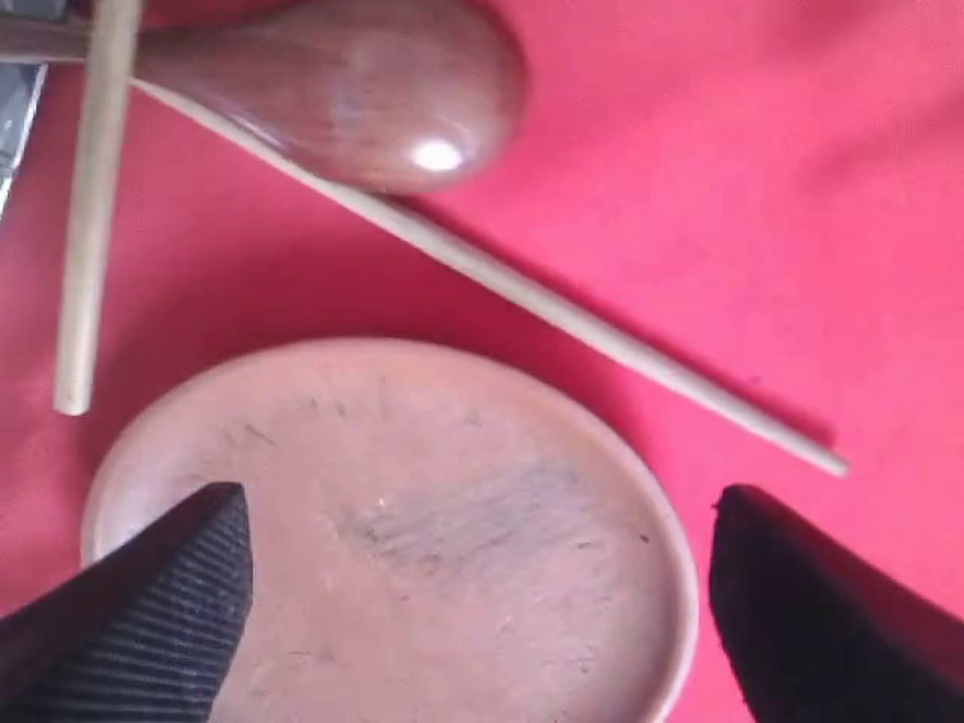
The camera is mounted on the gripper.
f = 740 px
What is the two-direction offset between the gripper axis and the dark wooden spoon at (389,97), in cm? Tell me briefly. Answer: Move the gripper 1.5 centimetres left and 6.5 centimetres up.
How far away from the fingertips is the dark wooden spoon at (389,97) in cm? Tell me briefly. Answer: About 7.5 centimetres straight-line.
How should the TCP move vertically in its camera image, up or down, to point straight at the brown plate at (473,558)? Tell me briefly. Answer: Shift down, then it points at the brown plate.
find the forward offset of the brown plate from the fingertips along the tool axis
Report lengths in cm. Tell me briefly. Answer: The brown plate: 4.8 centimetres.
